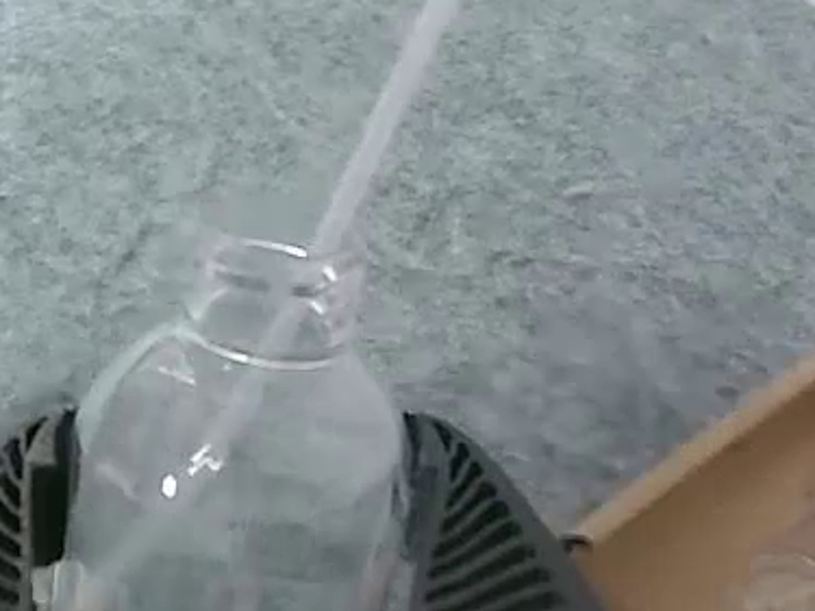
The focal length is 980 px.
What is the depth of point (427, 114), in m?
0.349
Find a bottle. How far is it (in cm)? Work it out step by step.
Location: (235, 520)
Edge pixels: (75, 506), (400, 534)
Size in pixels = sqrt((400 - 75)^2 + (534 - 506)^2) = 326 px
True size: about 4.3 cm
Distance = focal length * true size / size in pixels = 980 * 4.3 / 326 = 12.9 cm
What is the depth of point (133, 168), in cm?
31.5
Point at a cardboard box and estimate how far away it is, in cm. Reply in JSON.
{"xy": [676, 540], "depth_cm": 27.6}
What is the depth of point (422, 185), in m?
0.330
